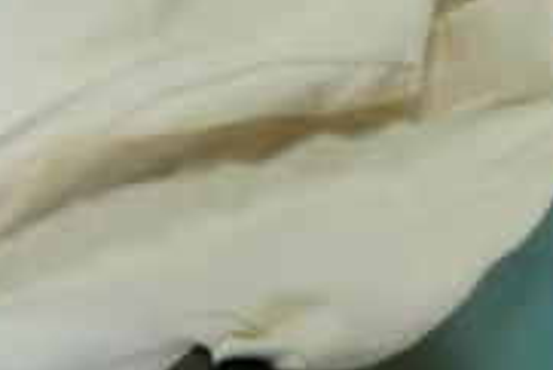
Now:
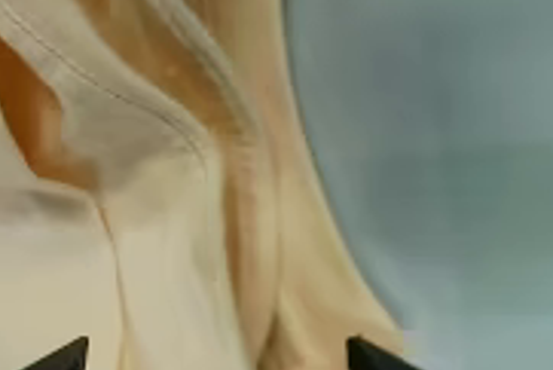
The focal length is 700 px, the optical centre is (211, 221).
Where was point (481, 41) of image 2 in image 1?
out of view
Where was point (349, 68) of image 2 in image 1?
out of view
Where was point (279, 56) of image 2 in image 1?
out of view
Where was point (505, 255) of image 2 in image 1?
out of view
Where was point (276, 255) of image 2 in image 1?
out of view
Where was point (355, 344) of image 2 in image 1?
on the gripper
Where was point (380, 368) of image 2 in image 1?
on the gripper
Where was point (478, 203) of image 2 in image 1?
out of view
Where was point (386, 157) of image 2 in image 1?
out of view
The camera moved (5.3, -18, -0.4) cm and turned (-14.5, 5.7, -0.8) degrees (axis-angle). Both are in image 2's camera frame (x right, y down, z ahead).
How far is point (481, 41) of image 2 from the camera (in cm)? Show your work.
In image 1: out of view, so can't triangulate
Depth by eye ~ 16.2 cm
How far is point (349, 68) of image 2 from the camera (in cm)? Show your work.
In image 1: out of view, so can't triangulate
Depth by eye ~ 18.0 cm
